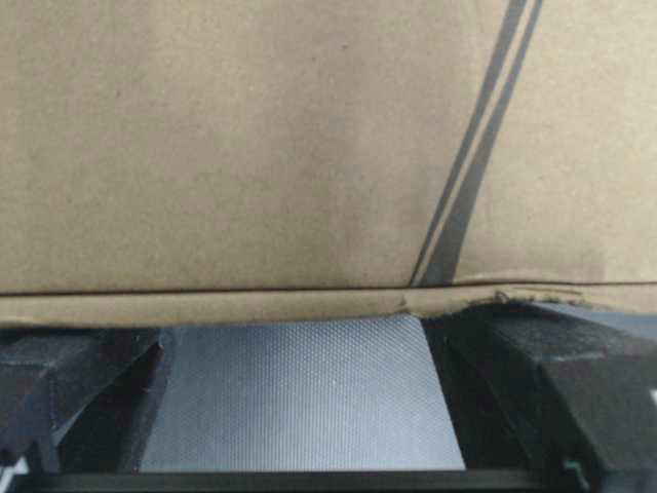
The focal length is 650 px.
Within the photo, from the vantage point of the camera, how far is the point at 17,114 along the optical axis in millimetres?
106

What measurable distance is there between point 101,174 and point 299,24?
0.041 meters

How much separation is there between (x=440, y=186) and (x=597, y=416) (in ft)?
0.153

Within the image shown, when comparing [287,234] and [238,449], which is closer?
[287,234]

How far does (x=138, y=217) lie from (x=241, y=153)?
20 millimetres

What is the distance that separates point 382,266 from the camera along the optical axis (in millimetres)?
112

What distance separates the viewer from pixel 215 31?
10.8cm

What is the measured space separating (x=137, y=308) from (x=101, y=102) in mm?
34

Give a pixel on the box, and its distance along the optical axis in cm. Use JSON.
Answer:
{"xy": [257, 135], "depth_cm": 10.9}

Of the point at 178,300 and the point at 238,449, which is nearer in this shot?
the point at 178,300

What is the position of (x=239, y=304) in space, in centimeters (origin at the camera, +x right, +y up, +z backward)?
(-1.3, -1.0, -10.8)

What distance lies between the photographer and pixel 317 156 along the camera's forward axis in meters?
0.110

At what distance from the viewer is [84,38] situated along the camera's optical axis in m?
0.106

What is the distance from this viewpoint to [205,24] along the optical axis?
0.107 m

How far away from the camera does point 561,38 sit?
113mm

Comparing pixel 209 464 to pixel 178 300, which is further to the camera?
pixel 209 464

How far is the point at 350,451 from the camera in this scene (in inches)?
6.74

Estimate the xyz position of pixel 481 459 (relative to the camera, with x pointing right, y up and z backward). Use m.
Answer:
(0.030, -0.040, -0.120)
